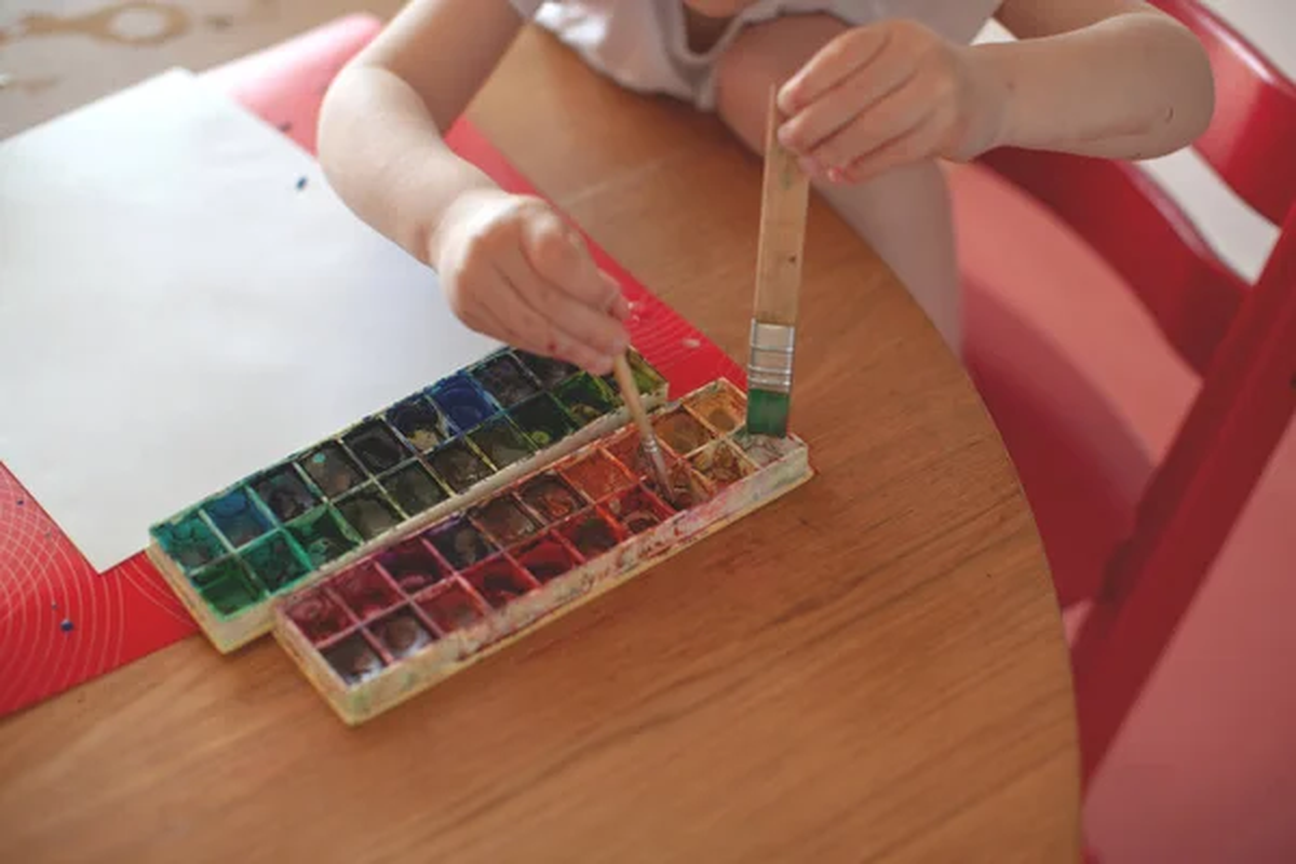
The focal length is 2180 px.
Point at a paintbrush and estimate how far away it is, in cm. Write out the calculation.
Location: (778, 284)
Edges: (770, 435), (774, 89)
Size in the image = sqrt((774 - 770)^2 + (435 - 89)^2) = 346 px
Real size: about 12.6 cm
Depth = focal length * real size / size in the image = 2180 * 12.6 / 346 = 79.4 cm
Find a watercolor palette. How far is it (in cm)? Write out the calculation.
Location: (530, 554)
Edges: (301, 666), (793, 437)
Size in the image = sqrt((793 - 301)^2 + (666 - 437)^2) = 543 px
Real size: about 19.3 cm
Depth = focal length * real size / size in the image = 2180 * 19.3 / 543 = 77.5 cm
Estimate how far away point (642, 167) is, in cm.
95.6
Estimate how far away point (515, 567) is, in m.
0.77
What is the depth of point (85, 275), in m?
0.91
